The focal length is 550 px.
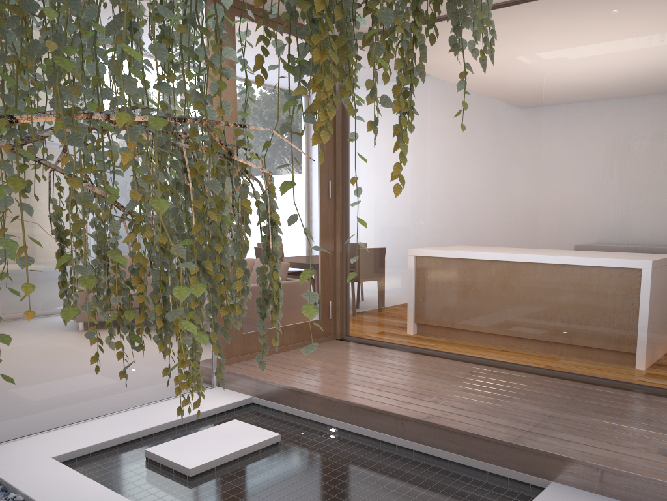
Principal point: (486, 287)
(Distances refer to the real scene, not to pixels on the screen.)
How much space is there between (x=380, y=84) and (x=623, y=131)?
203 cm

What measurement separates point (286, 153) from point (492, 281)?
1840 mm

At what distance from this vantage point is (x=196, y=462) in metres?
2.63

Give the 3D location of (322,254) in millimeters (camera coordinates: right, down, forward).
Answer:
(-1356, -273, 4467)

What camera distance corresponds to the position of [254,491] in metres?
2.45

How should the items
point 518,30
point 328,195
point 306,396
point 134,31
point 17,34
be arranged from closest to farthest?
point 17,34, point 134,31, point 306,396, point 518,30, point 328,195

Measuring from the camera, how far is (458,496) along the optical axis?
243 cm

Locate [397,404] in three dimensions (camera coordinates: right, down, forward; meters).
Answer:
(-0.49, 0.65, 3.06)

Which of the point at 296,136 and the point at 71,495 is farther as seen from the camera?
the point at 296,136

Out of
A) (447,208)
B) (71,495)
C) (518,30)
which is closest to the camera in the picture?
(71,495)

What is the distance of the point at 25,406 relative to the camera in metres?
2.87

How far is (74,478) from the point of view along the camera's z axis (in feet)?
8.03

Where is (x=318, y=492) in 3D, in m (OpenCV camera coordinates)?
(-0.74, 0.92, 2.45)

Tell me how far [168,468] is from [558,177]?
2691 mm

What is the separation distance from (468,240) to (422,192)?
0.56 meters

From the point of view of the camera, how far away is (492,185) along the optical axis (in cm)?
381

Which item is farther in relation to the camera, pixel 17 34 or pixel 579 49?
pixel 579 49

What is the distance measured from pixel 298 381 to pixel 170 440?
2.45 feet

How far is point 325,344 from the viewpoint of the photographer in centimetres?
448

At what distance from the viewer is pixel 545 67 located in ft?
11.6

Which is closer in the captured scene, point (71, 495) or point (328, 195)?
point (71, 495)

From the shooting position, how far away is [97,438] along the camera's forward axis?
2.88 metres

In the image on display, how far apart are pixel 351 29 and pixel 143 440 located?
288 cm
